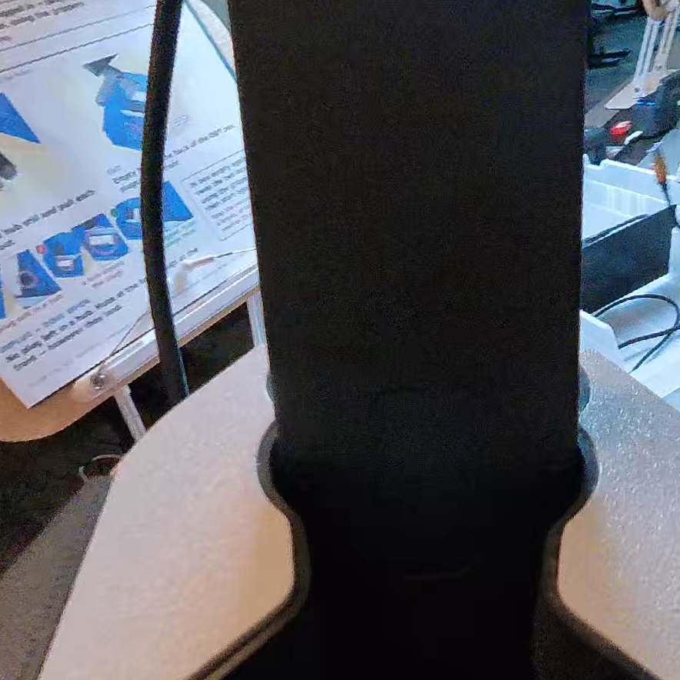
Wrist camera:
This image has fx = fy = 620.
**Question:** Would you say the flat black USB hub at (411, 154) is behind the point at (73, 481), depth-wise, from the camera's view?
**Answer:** No

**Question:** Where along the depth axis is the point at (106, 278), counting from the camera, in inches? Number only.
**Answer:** 18.8

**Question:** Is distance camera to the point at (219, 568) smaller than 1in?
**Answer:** No

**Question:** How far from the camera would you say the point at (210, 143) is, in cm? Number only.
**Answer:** 53.8

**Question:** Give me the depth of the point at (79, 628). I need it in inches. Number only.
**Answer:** 2.8

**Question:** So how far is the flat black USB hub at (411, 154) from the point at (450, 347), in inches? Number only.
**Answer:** 1.0

